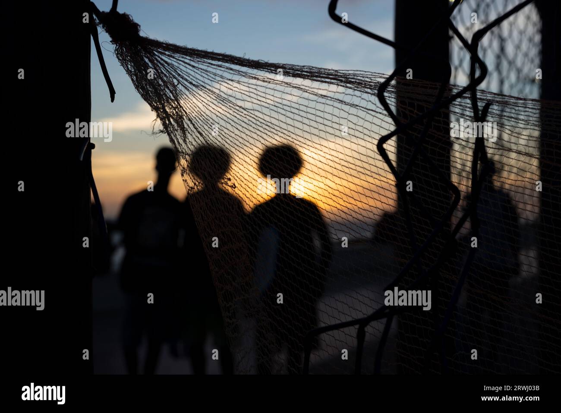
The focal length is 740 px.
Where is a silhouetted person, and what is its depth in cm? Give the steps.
Location: (287, 261)
Edges: (287, 145), (289, 372)
Span in the image = sqrt((289 - 287)**2 + (372 - 145)**2) = 227 px
Actual span ~ 150.0 cm
Depth = focal length * actual span / span in the image = 740 * 150.0 / 227 = 489.0 cm
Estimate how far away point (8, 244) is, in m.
3.637
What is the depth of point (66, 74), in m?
3.693
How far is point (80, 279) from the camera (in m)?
3.703
